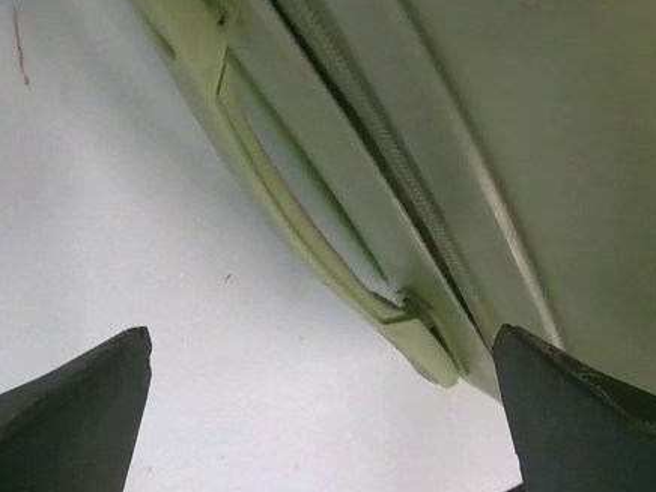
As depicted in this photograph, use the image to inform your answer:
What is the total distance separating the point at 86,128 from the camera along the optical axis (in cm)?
21.8

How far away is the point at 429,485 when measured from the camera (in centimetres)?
38.7

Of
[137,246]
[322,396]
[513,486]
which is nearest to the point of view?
[137,246]

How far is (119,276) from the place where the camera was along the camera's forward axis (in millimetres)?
238

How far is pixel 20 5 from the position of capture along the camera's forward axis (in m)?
0.198

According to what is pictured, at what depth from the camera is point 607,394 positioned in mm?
95

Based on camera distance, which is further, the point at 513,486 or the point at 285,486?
the point at 513,486

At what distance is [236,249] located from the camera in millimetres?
265

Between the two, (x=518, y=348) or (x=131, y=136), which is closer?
(x=518, y=348)

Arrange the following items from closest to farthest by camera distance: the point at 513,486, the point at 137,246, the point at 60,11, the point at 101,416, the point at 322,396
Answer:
1. the point at 101,416
2. the point at 60,11
3. the point at 137,246
4. the point at 322,396
5. the point at 513,486

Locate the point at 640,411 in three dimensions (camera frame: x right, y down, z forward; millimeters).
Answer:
(48, 25, 88)

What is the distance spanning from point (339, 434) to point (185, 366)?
109 millimetres

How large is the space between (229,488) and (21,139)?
19.5 cm

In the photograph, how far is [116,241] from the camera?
0.234m

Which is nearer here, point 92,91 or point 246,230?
point 92,91

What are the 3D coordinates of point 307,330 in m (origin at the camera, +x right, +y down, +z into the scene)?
(-0.010, 0.044, 0.299)

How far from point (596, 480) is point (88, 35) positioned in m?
0.209

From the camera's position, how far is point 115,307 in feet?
0.790

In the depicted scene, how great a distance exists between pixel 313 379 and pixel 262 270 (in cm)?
7.3

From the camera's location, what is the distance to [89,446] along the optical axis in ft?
0.354

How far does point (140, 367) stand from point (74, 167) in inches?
4.42

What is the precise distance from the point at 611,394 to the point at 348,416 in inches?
9.77

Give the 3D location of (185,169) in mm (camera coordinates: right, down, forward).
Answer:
(-59, -31, 242)
